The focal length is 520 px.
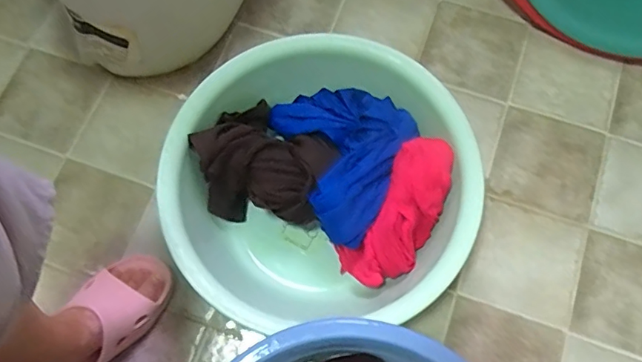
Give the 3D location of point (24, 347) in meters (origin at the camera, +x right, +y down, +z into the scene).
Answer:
(-0.315, 0.177, 0.552)

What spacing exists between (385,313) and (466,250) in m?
0.119

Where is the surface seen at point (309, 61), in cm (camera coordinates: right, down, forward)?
(-1.6, -16.4, 71.4)

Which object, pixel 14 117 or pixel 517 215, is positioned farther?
pixel 14 117

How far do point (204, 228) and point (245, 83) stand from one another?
0.202 metres

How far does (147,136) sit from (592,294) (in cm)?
67.5

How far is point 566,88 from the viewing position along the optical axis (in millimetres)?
812

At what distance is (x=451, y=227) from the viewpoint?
62.9 cm

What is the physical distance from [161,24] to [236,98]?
19.7 cm

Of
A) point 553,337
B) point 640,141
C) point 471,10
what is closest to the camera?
point 553,337

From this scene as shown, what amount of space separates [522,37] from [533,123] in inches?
6.05

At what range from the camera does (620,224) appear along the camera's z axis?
2.423ft

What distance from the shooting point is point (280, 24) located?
861 mm

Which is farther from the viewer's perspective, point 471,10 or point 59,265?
point 471,10

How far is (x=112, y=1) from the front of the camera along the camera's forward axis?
2.233 feet

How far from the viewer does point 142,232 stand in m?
0.735

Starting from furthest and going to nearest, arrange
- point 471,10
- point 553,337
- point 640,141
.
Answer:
1. point 471,10
2. point 640,141
3. point 553,337

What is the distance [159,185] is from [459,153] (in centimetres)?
37.1

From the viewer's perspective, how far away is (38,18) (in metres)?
0.852

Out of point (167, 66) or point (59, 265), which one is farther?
point (167, 66)

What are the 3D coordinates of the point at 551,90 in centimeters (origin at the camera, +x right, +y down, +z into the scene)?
(36.0, -14.1, 81.2)

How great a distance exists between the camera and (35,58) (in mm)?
852

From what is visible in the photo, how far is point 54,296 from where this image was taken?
0.722 meters
